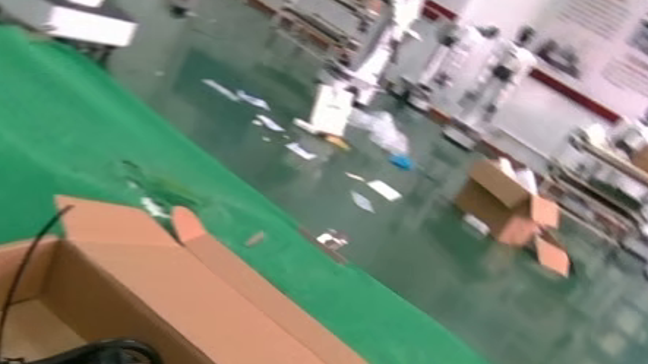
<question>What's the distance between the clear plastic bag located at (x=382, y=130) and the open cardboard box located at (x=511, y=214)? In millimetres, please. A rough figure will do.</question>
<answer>About 1427 mm</answer>
